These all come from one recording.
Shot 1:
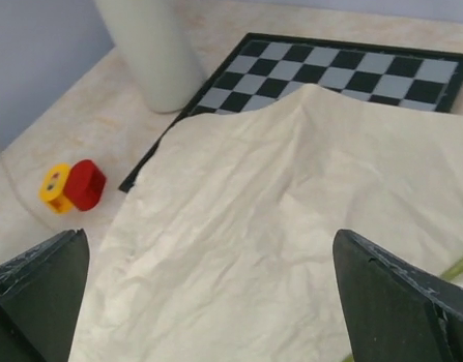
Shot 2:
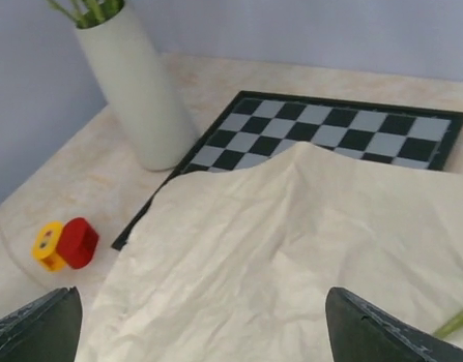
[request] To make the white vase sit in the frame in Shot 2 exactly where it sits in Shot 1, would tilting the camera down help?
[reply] yes
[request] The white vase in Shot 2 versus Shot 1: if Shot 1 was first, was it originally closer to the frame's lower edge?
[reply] no
